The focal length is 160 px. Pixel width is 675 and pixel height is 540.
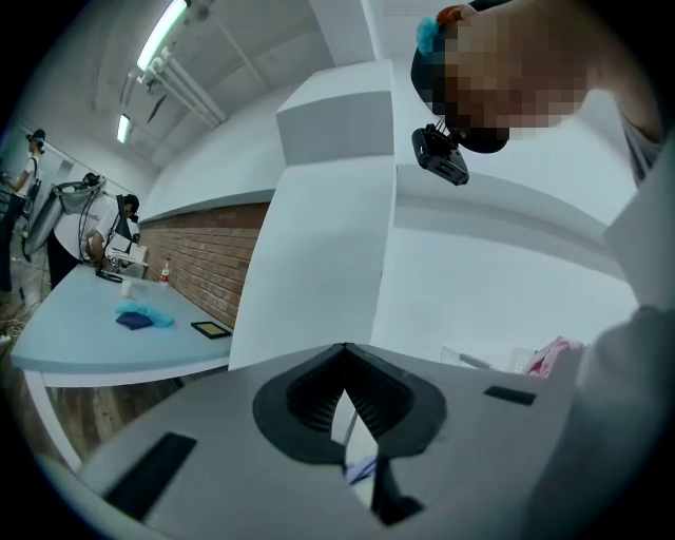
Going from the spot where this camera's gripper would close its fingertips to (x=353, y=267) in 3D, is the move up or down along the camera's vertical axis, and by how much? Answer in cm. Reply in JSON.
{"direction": "up", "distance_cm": 5.5}

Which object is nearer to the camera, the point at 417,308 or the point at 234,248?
the point at 417,308

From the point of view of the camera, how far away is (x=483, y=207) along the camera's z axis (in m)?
0.459

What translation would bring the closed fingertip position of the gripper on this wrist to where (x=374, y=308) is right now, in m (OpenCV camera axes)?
(0.065, 0.030, 0.211)

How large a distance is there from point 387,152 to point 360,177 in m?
0.122

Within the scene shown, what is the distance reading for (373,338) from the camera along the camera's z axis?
1.110 ft

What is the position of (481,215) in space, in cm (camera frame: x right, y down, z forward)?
(52.4, -19.5, 45.8)

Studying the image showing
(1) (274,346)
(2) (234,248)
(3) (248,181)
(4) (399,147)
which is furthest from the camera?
(2) (234,248)

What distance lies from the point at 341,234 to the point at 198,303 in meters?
0.998

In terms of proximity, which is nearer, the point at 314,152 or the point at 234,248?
the point at 314,152

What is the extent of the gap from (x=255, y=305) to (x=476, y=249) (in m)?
0.728

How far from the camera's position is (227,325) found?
0.679 metres

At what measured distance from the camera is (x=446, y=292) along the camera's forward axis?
0.449m

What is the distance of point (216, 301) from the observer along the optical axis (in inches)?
28.86

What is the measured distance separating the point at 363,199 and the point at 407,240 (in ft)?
0.760

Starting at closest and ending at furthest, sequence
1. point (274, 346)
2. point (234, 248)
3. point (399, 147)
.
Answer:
1. point (274, 346)
2. point (399, 147)
3. point (234, 248)

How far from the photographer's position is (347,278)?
354 mm

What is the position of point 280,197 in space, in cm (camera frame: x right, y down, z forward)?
(-20.1, -23.7, 49.0)

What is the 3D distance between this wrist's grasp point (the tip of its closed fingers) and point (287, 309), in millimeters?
309

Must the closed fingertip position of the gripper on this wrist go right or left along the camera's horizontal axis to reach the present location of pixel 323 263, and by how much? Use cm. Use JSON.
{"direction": "left", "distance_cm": 4.8}

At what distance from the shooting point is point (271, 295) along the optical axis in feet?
1.331

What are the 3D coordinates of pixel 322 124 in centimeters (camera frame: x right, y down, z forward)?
(-5.6, -45.4, 40.1)

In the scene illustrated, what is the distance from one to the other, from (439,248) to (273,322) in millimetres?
558

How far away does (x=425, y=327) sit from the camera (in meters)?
0.444

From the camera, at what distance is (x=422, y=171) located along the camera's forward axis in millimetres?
419

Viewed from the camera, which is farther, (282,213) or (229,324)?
(229,324)

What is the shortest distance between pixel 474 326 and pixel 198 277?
1404mm
